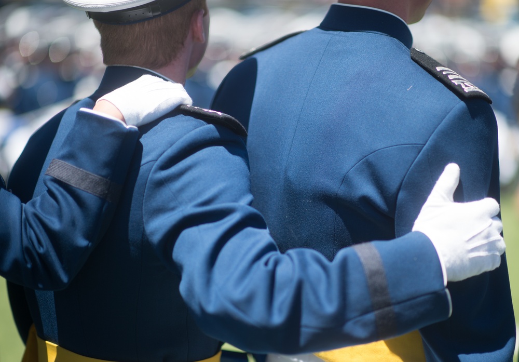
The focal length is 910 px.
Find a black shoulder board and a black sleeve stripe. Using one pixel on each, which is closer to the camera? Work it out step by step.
Black shoulder board: at (448, 77), depth ≈ 140.6 cm
Black sleeve stripe: at (377, 289), depth ≈ 118.4 cm
Comparison: 118.4 < 140.6
Closer to the camera: black sleeve stripe
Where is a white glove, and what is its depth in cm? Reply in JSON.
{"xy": [461, 229], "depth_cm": 125.2}
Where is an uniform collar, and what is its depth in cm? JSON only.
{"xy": [366, 22], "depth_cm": 150.7}
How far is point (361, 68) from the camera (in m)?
1.44
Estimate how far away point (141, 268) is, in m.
1.32
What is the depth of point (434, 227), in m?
1.26
